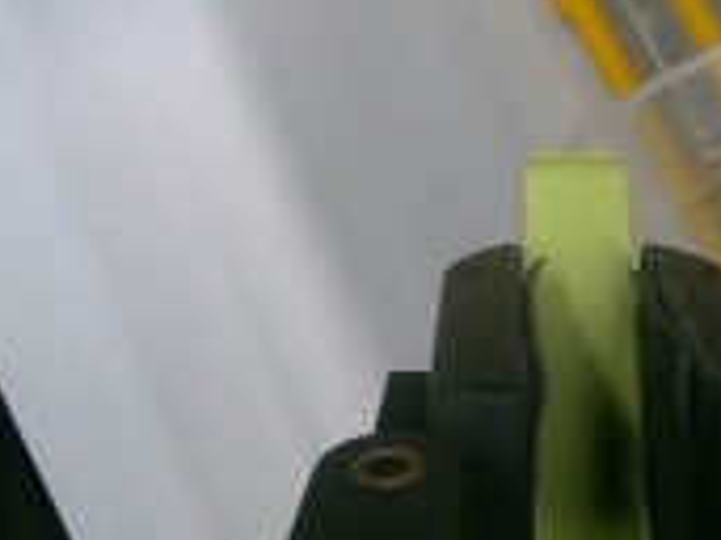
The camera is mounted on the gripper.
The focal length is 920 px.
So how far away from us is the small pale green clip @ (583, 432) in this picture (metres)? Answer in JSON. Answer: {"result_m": 0.094}
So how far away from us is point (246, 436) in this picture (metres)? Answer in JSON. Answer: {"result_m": 0.420}
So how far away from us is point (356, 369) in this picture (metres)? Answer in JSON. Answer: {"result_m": 0.421}
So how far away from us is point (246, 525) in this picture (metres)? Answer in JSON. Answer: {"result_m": 0.415}
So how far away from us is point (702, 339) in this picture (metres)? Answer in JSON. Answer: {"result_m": 0.081}
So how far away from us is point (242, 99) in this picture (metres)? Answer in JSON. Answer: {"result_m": 0.443}
